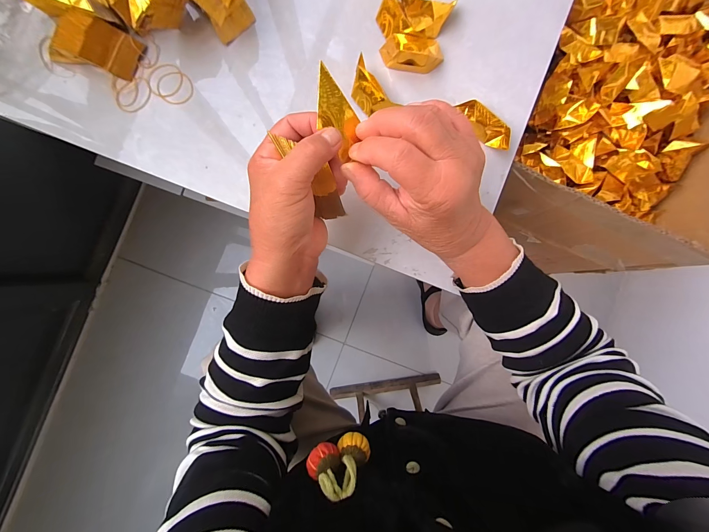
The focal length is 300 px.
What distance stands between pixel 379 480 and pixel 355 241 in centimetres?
22.2

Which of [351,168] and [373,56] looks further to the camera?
[373,56]

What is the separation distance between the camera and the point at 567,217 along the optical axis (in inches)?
16.70

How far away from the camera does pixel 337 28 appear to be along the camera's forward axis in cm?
34.4

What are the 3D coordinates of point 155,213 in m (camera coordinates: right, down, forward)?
(-0.558, -0.149, 0.846)

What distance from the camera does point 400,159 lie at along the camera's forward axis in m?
0.196

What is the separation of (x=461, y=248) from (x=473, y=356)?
26.2cm

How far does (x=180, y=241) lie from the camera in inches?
35.32

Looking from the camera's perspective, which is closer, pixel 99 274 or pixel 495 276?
pixel 495 276

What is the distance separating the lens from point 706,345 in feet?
2.529

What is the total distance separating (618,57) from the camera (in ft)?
1.396

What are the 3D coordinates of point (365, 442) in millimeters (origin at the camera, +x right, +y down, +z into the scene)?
(10, 161, 276)

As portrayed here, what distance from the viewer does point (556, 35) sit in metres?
0.345

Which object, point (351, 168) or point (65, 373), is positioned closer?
point (351, 168)

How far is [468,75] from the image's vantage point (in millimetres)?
341

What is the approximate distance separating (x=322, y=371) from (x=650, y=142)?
0.815 meters

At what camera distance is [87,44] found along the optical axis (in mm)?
307

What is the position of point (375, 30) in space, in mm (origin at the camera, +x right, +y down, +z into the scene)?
(24, -265, 340)

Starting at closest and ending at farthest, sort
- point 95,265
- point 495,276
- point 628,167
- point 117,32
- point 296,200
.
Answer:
point 296,200 → point 495,276 → point 117,32 → point 628,167 → point 95,265

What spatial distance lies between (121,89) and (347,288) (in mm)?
622

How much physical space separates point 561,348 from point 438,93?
0.297m

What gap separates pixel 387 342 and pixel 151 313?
0.710 metres

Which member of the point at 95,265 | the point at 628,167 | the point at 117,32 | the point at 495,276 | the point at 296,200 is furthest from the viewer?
the point at 95,265
